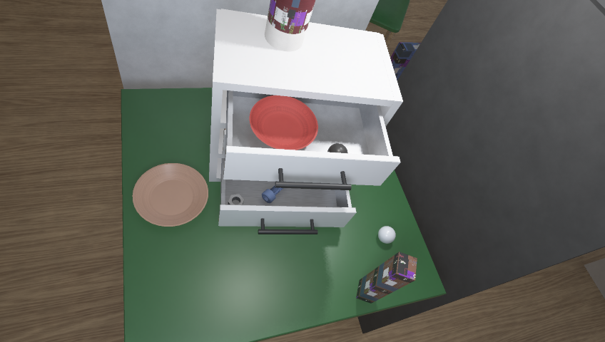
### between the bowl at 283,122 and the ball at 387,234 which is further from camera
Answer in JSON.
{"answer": "ball"}

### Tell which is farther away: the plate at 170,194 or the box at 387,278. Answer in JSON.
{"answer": "plate"}

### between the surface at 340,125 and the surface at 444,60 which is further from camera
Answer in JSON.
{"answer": "surface at 444,60"}

